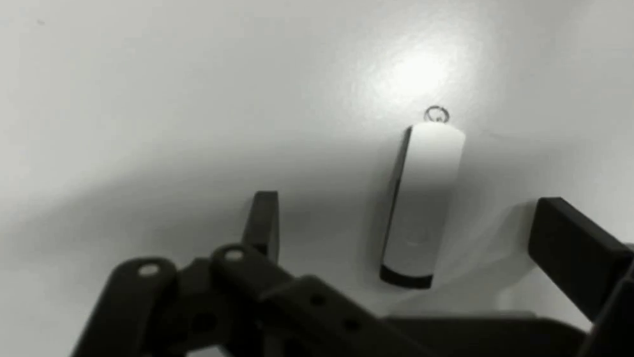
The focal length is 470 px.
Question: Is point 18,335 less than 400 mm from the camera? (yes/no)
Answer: Yes.

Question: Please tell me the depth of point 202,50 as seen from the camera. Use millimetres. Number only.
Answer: 183

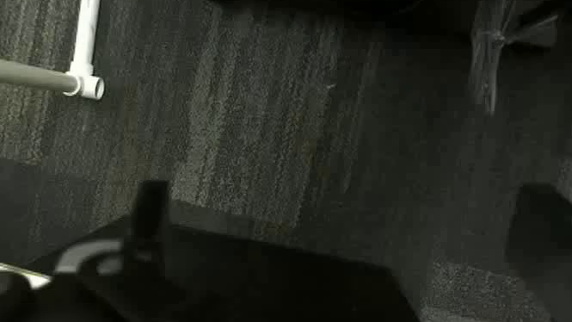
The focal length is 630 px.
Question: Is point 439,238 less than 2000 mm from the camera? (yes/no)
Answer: Yes.

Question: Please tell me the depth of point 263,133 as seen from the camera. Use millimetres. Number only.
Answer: 1045

